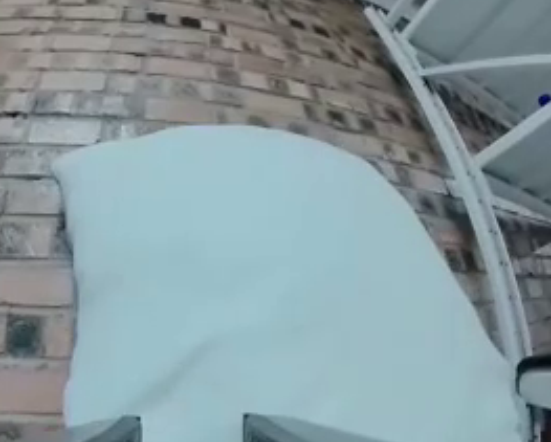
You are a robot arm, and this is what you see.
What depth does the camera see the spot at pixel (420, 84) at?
28.5 inches
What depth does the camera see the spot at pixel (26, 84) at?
16.0 inches
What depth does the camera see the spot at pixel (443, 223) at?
26.0 inches
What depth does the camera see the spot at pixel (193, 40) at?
24.2 inches
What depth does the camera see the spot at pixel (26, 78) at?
16.3 inches
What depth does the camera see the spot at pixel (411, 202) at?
25.2 inches
